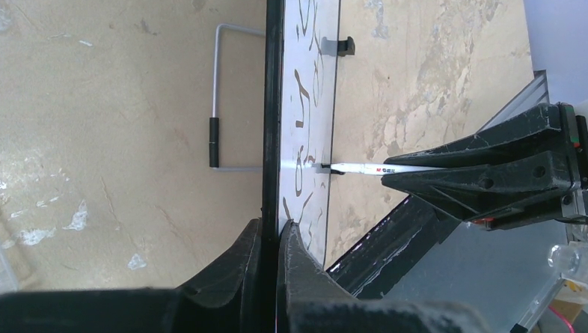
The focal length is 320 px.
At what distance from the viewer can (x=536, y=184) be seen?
0.197m

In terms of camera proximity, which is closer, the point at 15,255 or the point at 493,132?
the point at 493,132

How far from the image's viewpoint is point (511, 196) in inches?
8.83

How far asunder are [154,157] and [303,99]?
216mm

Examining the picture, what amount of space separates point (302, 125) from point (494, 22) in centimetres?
58.5

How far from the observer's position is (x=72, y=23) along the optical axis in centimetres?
27.5

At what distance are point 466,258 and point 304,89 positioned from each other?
0.606 m

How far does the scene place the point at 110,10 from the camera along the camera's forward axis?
0.287 metres

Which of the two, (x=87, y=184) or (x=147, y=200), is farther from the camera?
(x=147, y=200)

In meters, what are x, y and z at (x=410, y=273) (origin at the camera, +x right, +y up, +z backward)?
(0.197, -0.182, -0.541)

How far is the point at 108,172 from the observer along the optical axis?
0.995ft

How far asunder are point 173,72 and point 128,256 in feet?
0.629

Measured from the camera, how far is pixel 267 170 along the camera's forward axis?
0.115 meters

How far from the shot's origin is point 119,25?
29.2 cm

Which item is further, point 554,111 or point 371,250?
point 371,250

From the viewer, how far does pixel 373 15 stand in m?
0.436

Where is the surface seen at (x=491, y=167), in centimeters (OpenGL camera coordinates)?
(13.7, -0.1, -22.3)
